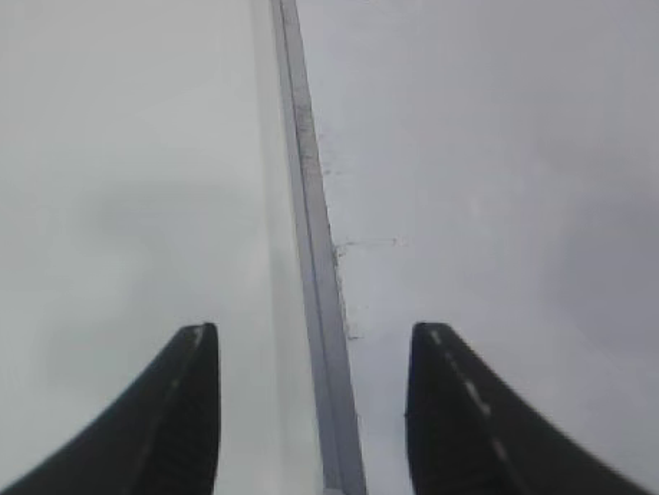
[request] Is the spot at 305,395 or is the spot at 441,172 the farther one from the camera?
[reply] The spot at 441,172 is farther.
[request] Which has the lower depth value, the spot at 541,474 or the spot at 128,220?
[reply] The spot at 541,474, it seems.
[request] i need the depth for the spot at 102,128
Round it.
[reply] 0.43 m, roughly.
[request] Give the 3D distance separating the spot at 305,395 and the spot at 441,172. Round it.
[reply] Estimated: 0.15 m.
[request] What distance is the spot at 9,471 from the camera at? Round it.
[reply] It's roughly 0.32 m from the lens.
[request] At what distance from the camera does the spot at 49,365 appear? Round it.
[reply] The camera is 0.35 m from the spot at 49,365.
